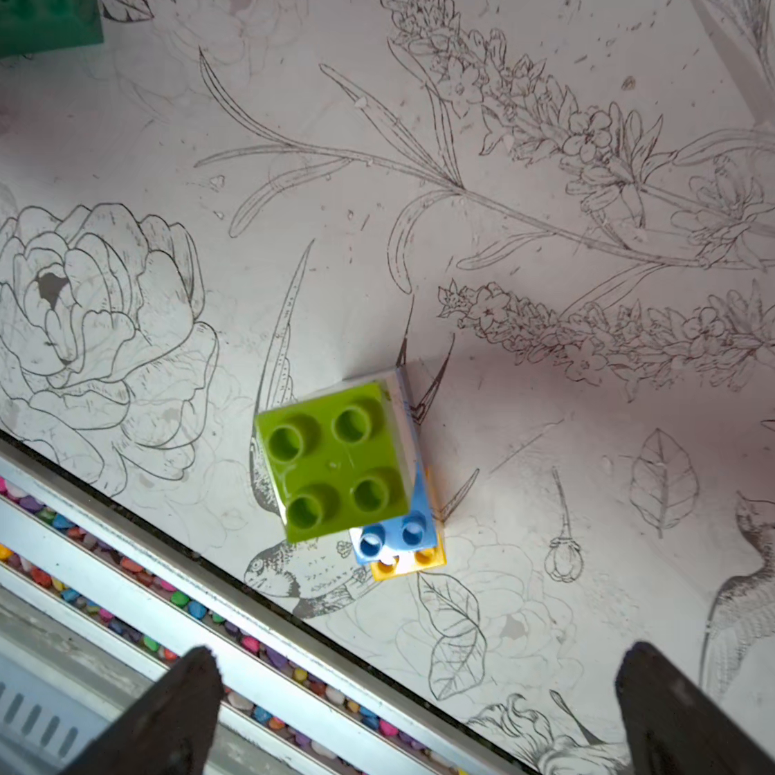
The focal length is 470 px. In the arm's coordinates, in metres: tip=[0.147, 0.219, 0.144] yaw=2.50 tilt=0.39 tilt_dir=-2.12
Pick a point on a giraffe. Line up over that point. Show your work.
Giraffe: pixel (353, 479)
Where the gripper would land: (432, 492)
Error right in the image: about -0.017 m
Error up in the image: about 0.033 m
Image right, in the arm's axes = (cos(yaw), sin(yaw)) = (cos(2.50), sin(2.50)) = (-0.801, 0.598)
Image up, in the arm's axes = (-sin(yaw), cos(yaw)) = (-0.598, -0.801)
Move = error right * image right + error up * image up = -0.017 * (-0.801, 0.598) + 0.033 * (-0.598, -0.801) = (-0.006, -0.037) m
Target = tip + move = (0.147, 0.219) + (-0.006, -0.037) = (0.141, 0.182) m
Distance to move = sqrt((-0.006)^2 + (-0.037)^2) = 0.037 m
Lined up before moving (within 0.02 m)? 0.037 >= 0.02, so no
